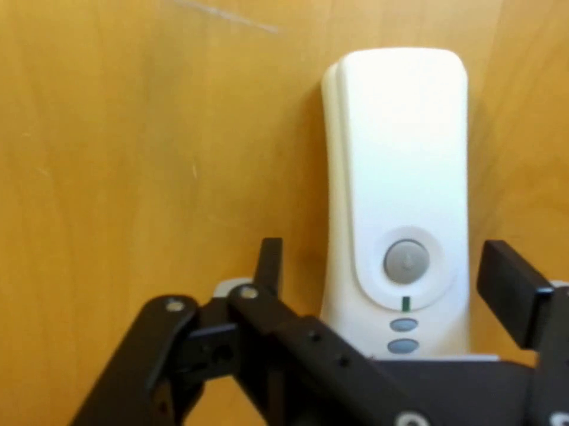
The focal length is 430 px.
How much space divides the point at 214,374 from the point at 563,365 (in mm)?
82

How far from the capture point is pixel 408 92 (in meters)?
0.144

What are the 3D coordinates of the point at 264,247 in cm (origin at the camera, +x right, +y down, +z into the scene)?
(-0.7, 1.2, 14.8)

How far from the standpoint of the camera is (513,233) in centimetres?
18.4

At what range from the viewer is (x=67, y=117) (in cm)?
16.8

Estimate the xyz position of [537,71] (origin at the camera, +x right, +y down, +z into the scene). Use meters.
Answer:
(0.101, -0.057, 0.171)

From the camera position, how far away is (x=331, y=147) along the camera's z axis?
152 millimetres

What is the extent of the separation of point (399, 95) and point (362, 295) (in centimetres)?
6.9

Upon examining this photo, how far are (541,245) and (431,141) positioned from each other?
8.4cm

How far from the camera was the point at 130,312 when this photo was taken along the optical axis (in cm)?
18.5

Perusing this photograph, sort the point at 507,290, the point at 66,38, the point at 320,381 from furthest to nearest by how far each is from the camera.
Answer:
the point at 66,38, the point at 507,290, the point at 320,381

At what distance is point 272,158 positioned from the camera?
0.174 meters

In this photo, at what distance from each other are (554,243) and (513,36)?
0.089 m

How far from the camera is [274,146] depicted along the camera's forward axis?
173 mm

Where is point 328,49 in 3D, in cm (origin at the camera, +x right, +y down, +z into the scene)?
(1.7, -6.3, 16.6)

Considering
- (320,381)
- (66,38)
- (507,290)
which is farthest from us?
(66,38)

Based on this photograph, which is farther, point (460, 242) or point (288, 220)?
point (288, 220)

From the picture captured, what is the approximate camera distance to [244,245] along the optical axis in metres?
0.181

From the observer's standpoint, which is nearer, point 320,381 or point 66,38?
point 320,381

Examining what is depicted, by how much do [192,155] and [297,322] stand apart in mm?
97

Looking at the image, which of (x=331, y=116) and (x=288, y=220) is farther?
(x=288, y=220)

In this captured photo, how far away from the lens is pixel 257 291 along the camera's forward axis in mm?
119

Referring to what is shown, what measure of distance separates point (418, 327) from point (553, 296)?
46mm
